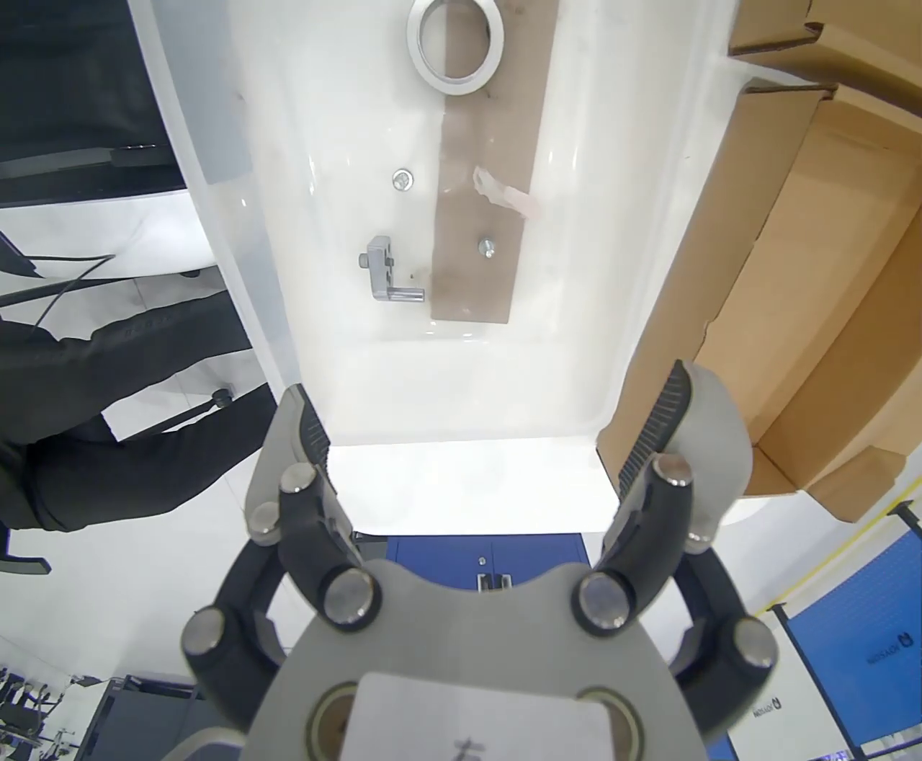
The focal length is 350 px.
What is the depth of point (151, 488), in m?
0.698
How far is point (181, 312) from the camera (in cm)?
67.2
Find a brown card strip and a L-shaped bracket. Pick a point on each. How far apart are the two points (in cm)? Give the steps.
Brown card strip: pixel (497, 101), depth ≈ 19.7 cm
L-shaped bracket: pixel (382, 269), depth ≈ 23.5 cm
Offset across the image ≈ 11.6 cm
Depth offset = 23.5 − 19.7 = 3.8 cm
Total distance = √(offset across the image² + depth offset²) = √(11.6² + 3.8²) = 12.2 cm
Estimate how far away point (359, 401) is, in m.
0.313
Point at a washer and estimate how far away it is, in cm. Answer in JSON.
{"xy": [403, 179], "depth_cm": 21.5}
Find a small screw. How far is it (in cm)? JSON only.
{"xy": [487, 246], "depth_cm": 24.1}
